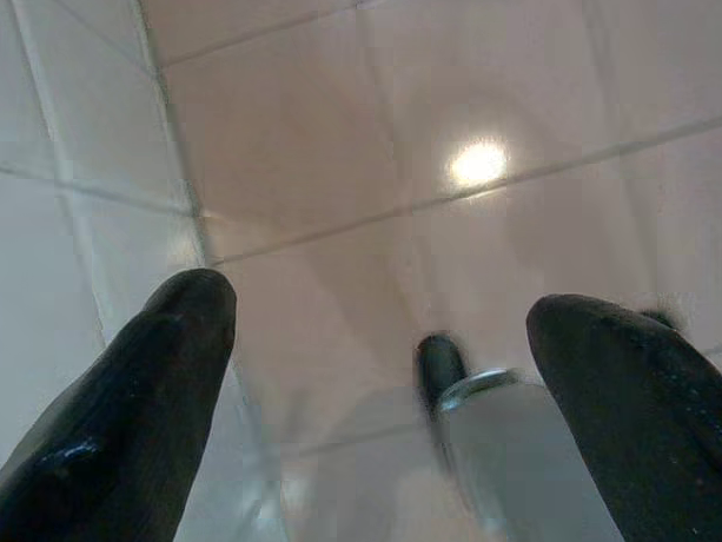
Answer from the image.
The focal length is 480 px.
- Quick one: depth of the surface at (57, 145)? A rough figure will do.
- 38 cm
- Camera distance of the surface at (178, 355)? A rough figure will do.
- 7 cm
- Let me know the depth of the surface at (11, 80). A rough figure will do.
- 35 cm
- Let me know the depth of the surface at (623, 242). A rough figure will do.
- 62 cm
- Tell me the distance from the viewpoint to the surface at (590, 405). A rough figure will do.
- 8 cm
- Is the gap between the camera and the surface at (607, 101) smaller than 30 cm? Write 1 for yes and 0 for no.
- 0
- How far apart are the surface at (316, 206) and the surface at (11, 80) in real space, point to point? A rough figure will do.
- 36 cm
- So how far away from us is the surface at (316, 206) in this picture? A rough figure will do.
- 65 cm
